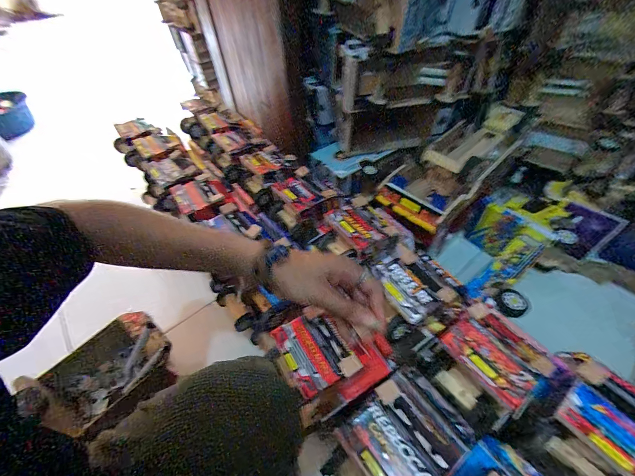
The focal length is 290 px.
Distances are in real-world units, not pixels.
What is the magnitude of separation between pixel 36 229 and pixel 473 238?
35.59 inches

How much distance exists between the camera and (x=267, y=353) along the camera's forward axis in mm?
378

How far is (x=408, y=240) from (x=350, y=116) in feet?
1.108

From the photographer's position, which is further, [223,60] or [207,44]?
[223,60]

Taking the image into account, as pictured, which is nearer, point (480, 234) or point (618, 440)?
point (618, 440)

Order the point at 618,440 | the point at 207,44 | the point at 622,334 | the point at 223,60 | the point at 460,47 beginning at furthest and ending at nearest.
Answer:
1. the point at 223,60
2. the point at 207,44
3. the point at 622,334
4. the point at 460,47
5. the point at 618,440

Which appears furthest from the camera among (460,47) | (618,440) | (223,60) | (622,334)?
(223,60)

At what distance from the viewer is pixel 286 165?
655 mm

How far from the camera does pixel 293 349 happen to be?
0.382 metres

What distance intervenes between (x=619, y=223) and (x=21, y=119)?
2329 millimetres

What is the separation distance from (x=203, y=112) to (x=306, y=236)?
18.94 inches

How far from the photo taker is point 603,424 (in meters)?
0.313

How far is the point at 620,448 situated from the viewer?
0.981 ft

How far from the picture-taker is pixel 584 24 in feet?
2.111

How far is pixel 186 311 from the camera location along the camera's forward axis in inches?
30.26

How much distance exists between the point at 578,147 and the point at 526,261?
14.79 inches

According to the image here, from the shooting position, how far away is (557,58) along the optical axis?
2.315 feet

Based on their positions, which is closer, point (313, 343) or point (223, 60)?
point (313, 343)

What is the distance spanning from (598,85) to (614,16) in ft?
0.445

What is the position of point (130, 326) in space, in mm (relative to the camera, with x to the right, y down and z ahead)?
(-372, 176, 582)

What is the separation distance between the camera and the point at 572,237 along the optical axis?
2.303 ft

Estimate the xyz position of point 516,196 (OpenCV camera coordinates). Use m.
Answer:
(0.532, -0.110, 0.779)

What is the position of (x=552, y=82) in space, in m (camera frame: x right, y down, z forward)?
(0.594, -0.393, 0.737)
